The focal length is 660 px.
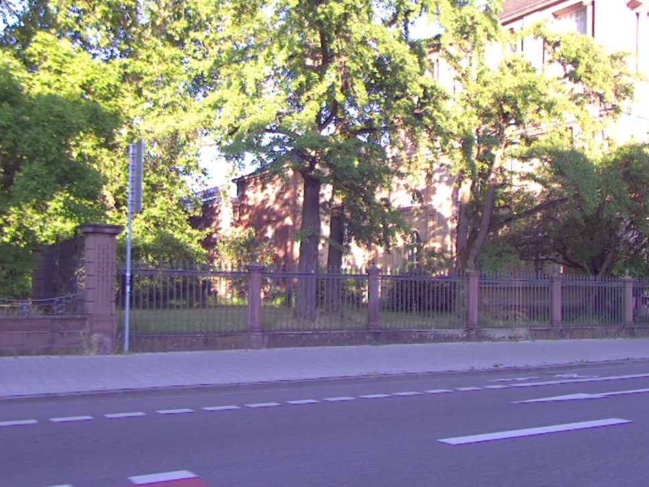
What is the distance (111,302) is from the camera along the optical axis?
1444 cm

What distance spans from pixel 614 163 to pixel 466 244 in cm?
556

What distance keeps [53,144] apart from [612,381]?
39.5ft

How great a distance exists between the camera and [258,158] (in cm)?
1720

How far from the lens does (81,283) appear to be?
15.7 m

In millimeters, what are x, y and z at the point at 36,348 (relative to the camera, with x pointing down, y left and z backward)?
(2142, 6114, -13513)

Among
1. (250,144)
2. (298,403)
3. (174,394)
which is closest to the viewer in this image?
(298,403)

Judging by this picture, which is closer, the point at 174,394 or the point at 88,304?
the point at 174,394

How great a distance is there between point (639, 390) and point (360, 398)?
4762 millimetres

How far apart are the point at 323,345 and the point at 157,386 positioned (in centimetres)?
649

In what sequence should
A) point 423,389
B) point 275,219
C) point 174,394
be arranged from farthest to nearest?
1. point 275,219
2. point 423,389
3. point 174,394

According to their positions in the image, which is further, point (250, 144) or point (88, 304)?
point (250, 144)

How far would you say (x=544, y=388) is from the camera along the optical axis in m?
11.2

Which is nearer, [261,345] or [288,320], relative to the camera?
[261,345]

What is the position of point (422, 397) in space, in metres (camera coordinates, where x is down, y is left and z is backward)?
(2.21, -1.44, -10.00)

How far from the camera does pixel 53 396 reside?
9.36 metres

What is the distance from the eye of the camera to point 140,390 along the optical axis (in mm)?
10132

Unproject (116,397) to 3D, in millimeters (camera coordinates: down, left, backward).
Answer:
(2144, 3021, -9297)

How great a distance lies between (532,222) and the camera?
35819 millimetres

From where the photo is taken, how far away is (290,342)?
662 inches

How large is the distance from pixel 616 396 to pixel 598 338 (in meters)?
11.4

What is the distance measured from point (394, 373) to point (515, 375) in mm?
2296

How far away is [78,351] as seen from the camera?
13.7m
